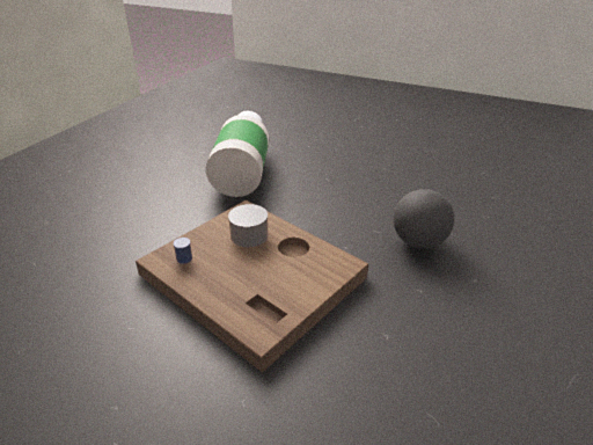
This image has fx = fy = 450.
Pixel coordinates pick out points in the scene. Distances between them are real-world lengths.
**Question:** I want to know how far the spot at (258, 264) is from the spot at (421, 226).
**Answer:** Roughly 113 millimetres.

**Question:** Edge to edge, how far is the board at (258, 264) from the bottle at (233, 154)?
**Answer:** Roughly 24 millimetres.

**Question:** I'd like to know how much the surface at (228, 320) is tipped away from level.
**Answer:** Roughly 0 degrees.

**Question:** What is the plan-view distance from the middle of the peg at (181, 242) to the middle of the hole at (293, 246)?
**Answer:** Roughly 74 millimetres.

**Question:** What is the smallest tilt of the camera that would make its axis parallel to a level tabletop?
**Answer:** Roughly 35 degrees.

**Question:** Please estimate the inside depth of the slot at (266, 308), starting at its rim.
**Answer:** Roughly 6 millimetres.

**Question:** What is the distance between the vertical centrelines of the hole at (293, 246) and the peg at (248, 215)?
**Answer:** Roughly 34 millimetres.

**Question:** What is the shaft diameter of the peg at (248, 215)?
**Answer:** Roughly 27 millimetres.

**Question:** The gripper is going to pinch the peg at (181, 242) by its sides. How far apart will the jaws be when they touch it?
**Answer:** Roughly 11 millimetres.

